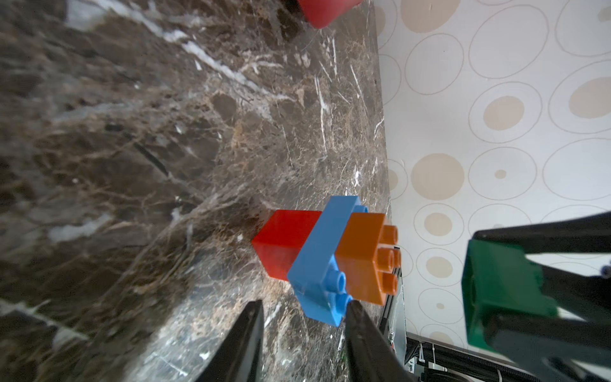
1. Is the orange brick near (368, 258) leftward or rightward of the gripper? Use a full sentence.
Relative to the gripper, the orange brick near (368, 258) is on the right.
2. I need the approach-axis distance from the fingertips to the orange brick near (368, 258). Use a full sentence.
Moving straight along its axis, the tool tip reaches the level of the orange brick near (368, 258) after 11 mm.
